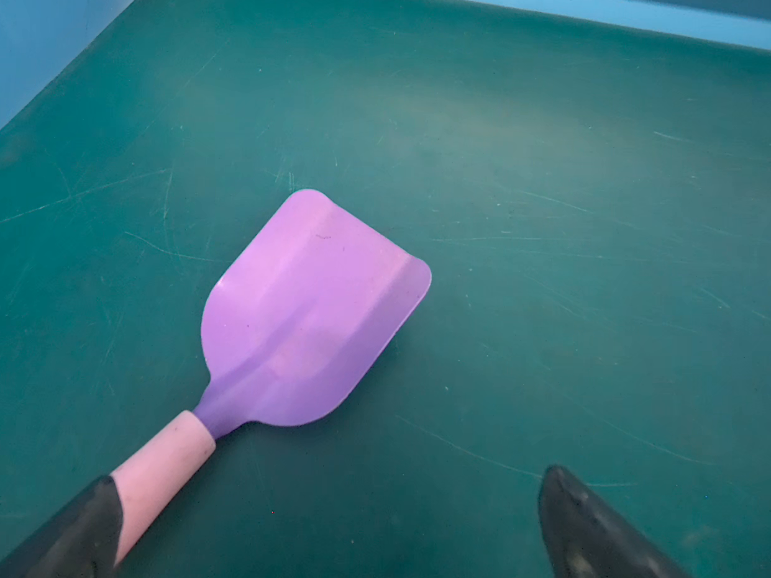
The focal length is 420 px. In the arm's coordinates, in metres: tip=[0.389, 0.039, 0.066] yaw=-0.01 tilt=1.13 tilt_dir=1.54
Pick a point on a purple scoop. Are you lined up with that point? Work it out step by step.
Purple scoop: at (305, 310)
Going straight down, the gripper lands at: (312, 530)
Gap right in the picture: about -0.004 m
Gap up in the picture: about 0.066 m
Picture right, in the arm's axes = (cos(yaw), sin(yaw)) = (cos(-0.01), sin(-0.01)) = (1.000, -0.010)
Picture up, in the arm's axes = (-sin(yaw), cos(yaw)) = (0.010, 1.000)
Move = gap right * picture right + gap up * picture up = -0.004 * (1.000, -0.010) + 0.066 * (0.010, 1.000) = (-0.003, 0.066) m
Goal = tip + move = (0.389, 0.039) + (-0.003, 0.066) = (0.386, 0.105) m
Distance to move = sqrt((-0.003)^2 + 0.066^2) = 0.066 m
Lined up (within 0.02 m)? 0.066 >= 0.02, so no
